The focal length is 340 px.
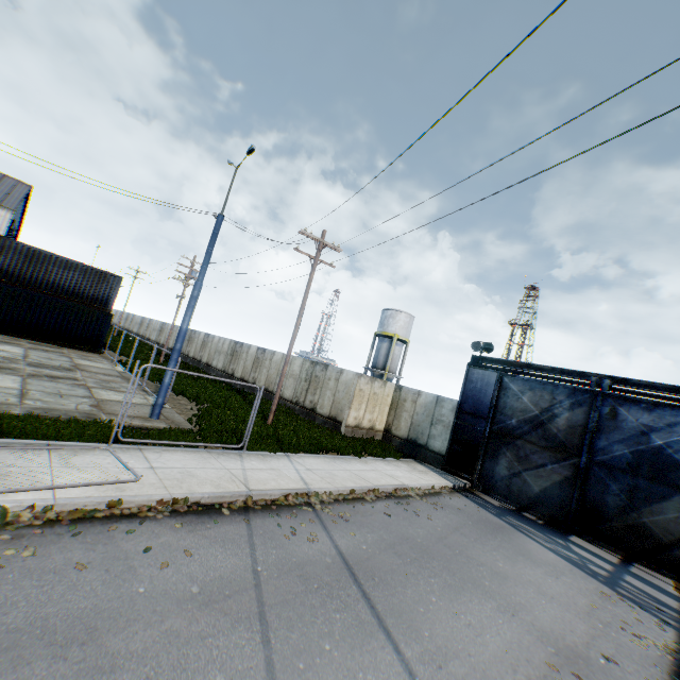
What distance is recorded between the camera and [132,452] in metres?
8.50

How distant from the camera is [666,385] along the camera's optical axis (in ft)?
41.0

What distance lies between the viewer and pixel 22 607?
12.5 ft

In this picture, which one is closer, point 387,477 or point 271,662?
point 271,662

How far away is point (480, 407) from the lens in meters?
16.6

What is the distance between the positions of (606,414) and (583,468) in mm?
2259

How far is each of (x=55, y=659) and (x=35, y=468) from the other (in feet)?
14.3

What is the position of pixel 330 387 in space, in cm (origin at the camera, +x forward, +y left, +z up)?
(1964, 52, -273)

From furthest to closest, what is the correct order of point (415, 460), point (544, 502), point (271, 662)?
1. point (415, 460)
2. point (544, 502)
3. point (271, 662)

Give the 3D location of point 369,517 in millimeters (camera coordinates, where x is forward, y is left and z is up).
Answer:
(9086, -781, -4756)

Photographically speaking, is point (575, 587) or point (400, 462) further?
point (400, 462)

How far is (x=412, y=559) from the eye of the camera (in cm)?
748

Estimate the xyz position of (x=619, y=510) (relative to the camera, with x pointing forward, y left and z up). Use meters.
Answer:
(12.29, -10.12, -6.16)

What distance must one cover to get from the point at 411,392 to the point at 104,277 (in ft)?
79.6

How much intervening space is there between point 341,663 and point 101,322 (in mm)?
26545

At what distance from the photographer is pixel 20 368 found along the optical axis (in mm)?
13812

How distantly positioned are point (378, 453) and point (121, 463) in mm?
11467

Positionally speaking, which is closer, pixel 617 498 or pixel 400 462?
pixel 617 498

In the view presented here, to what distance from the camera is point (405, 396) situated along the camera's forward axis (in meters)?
19.8

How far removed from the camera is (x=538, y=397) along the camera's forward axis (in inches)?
594

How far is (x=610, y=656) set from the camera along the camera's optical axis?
5988 mm

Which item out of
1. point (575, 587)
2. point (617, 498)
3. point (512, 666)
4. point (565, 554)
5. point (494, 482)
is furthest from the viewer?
point (494, 482)

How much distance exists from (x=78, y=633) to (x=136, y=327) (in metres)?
59.7
